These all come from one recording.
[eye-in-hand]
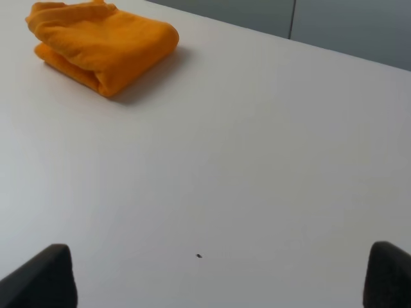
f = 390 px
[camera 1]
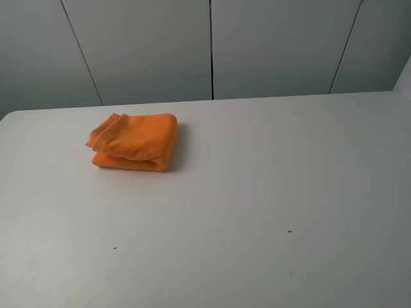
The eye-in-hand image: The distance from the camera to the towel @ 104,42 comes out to 574 mm.
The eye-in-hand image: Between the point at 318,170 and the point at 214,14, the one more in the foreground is the point at 318,170.
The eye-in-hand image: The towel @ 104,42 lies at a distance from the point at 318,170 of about 354 mm.
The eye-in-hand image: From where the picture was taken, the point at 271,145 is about 489 mm away.
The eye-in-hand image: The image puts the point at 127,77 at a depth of 559 mm.
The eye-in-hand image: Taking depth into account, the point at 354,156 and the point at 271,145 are 102 mm apart.
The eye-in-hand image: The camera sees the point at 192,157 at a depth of 474 mm.
